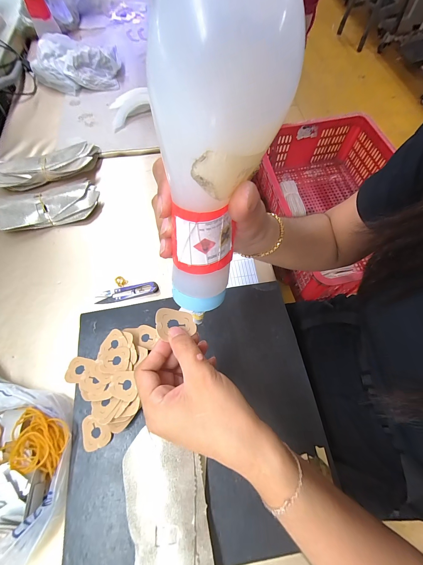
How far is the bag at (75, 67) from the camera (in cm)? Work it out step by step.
Opposite edges: (29, 63), (119, 85)
Physical span ~ 23.0 cm
Span in the image = sqrt((119 - 29)**2 + (85 - 63)**2) = 93 px
Focal length ~ 250 px
Distance from the camera = focal length * physical span / span in the image = 250 * 23.0 / 93 = 61.8 cm
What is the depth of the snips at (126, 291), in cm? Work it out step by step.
Opposite edges: (96, 300), (158, 286)
Physical span ~ 10.3 cm
Span in the image = sqrt((158 - 96)**2 + (300 - 286)**2) = 64 px
Distance from the camera = focal length * physical span / span in the image = 250 * 10.3 / 64 = 40.2 cm
